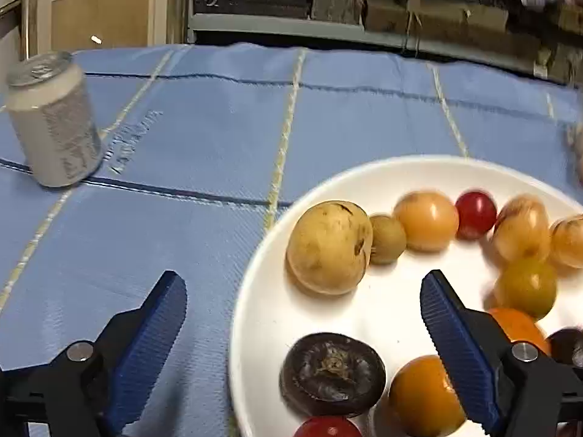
Which of the orange fruit located at (425, 397) or the large yellow fruit located at (329, 246) sits with a smaller gap to the image's lower border? Answer: the orange fruit
Relative to the orange fruit located at (425, 397), is steering to the right a move away from or toward it? Answer: toward
Turn the photo upside down with a half-turn. Is the large yellow fruit located at (329, 246) then to the left or right of the orange fruit located at (425, 397)? Answer: right
